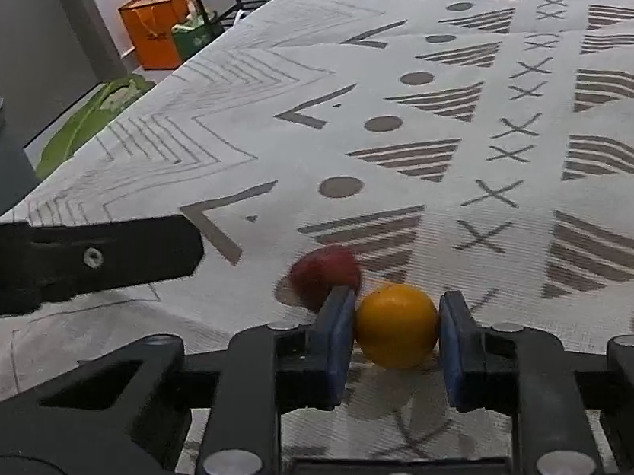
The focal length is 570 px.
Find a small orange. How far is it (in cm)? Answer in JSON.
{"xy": [394, 320], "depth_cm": 12.3}
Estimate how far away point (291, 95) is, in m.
0.313
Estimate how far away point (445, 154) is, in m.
0.231
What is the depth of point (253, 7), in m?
1.967
